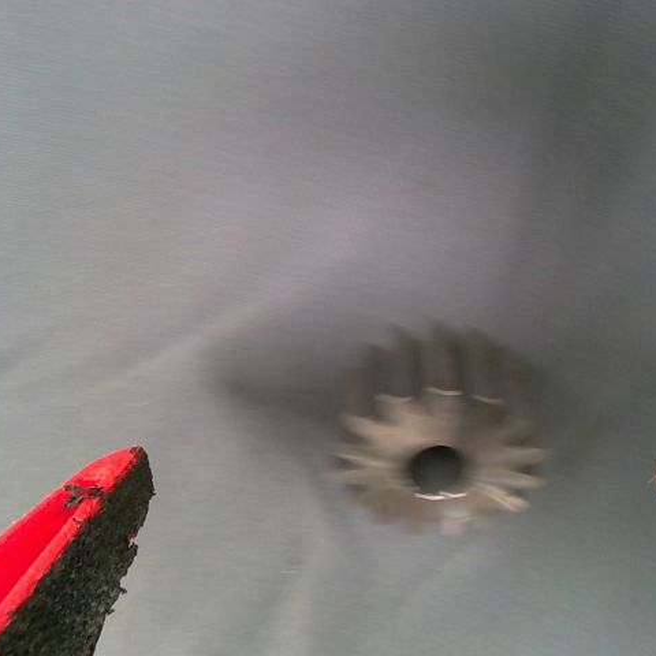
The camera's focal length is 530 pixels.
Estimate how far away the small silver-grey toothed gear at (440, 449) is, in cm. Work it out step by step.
Physical size ≈ 4.5 cm
Edge pixels: (440, 325), (440, 528)
Size in the image = 528 - 325 = 203 px
Distance from the camera = focal length × physical size / size in the image = 530 × 4.5 / 203 = 11.7 cm
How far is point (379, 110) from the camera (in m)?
0.09
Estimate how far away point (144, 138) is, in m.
0.10
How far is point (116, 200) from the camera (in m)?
0.10
